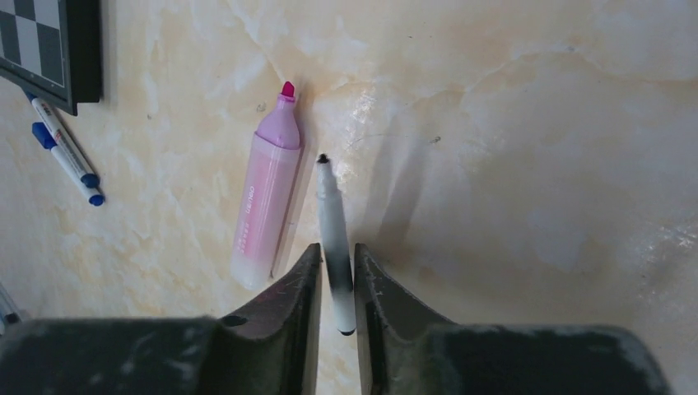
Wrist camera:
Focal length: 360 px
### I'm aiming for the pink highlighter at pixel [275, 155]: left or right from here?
left

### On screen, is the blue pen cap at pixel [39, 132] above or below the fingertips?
above

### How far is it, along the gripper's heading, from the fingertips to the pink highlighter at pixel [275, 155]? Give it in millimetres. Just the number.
32

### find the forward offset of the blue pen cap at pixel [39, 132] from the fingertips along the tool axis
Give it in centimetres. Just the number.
15.7

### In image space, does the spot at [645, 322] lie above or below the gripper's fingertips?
below

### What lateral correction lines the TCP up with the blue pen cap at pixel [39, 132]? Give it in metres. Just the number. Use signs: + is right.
-0.258

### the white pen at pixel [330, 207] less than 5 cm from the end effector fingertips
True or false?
true

